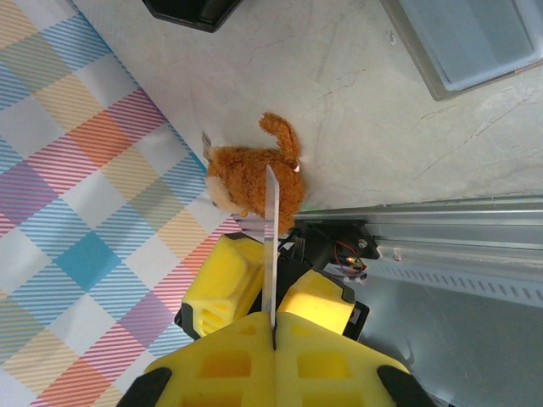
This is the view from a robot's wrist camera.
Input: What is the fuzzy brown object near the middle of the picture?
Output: It is a plush toy animal with a curled tail.
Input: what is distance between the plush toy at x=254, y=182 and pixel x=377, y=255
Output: ~20.6 centimetres
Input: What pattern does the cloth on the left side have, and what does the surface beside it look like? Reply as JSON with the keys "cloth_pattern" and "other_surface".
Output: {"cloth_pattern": "multicoloured checks", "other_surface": "pale grey with faint cracks or veins"}
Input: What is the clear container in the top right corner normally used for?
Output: It is normally used for holding or storing things.
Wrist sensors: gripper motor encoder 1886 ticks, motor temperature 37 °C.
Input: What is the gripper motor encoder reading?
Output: The gripper motor encoder reads 1886 ticks.
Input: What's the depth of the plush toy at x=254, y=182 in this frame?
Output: ~44.1 centimetres
